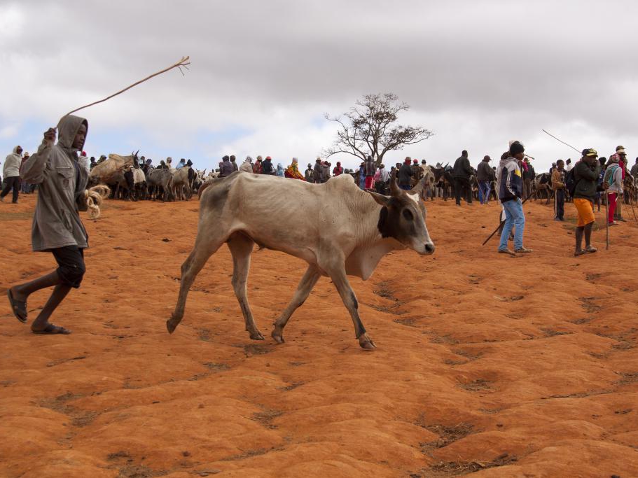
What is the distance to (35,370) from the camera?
5.94 m

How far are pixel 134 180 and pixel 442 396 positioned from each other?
23106mm

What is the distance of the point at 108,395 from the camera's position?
17.6 ft

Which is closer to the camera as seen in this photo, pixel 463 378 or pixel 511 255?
pixel 463 378

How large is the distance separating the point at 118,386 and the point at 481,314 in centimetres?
461

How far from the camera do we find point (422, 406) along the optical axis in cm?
521

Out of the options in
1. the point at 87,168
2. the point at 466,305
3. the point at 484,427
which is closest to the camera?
the point at 484,427

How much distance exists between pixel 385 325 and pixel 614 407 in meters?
3.47

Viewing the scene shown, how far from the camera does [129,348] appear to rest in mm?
6741

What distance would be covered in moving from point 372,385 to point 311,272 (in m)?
1.96

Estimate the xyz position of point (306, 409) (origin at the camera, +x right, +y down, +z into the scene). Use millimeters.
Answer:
(-86, 1165, 5104)

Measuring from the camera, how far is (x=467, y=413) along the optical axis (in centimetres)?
507

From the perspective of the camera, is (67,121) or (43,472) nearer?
(43,472)

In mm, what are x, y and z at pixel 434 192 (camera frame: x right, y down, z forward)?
(5142, -2056, 33197)

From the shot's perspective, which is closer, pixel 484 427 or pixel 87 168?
pixel 484 427

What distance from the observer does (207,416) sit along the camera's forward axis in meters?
4.82

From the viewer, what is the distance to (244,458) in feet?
13.7

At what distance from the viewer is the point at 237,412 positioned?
4967 millimetres

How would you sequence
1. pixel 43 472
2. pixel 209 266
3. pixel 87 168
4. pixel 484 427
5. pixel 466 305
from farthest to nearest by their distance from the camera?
pixel 209 266
pixel 466 305
pixel 87 168
pixel 484 427
pixel 43 472

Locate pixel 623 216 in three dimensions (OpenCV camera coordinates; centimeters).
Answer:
(874, -64, 2132)

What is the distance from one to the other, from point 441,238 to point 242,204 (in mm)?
10007

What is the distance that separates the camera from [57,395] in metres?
5.40

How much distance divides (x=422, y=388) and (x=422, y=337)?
2.16 metres
